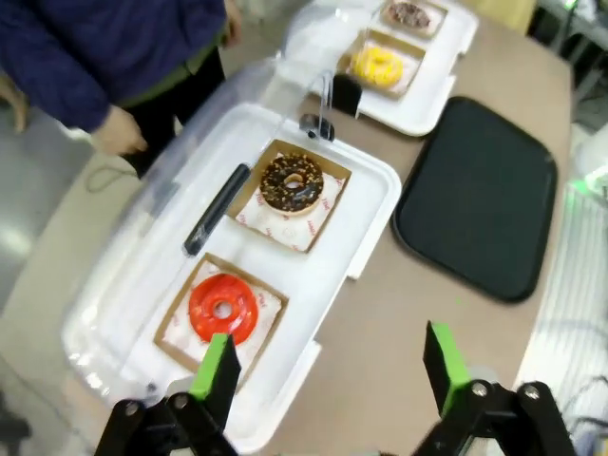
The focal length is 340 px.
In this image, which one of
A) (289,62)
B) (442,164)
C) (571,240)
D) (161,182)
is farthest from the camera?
(571,240)

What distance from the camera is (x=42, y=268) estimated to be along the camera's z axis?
140.5 cm

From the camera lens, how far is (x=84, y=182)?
5.130ft

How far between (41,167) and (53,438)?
4.944ft

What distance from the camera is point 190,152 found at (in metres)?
0.335

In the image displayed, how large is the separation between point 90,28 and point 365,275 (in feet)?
1.892

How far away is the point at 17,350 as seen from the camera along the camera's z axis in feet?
4.119

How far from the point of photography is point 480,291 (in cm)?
46.0

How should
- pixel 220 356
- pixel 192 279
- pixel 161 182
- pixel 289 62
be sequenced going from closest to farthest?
pixel 220 356 → pixel 161 182 → pixel 289 62 → pixel 192 279

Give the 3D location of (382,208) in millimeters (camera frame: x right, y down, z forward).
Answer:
(112, -35, 483)

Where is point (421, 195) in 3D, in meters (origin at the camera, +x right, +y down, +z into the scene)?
(0.182, -0.059, 0.510)

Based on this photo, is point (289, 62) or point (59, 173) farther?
point (59, 173)

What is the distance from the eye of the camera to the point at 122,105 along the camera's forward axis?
0.592 meters

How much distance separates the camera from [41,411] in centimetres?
115.7

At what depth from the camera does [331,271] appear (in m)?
0.467

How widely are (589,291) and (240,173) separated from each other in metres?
0.798

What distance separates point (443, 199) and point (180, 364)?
1.474 ft

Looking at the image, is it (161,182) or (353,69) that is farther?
(353,69)

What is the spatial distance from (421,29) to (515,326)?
0.600 m

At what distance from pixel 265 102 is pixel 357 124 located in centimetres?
25.1

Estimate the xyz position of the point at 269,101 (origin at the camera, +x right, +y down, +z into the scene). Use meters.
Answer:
(-0.037, -0.140, 0.346)

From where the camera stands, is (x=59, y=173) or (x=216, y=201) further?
(x=59, y=173)

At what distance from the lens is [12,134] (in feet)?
5.609
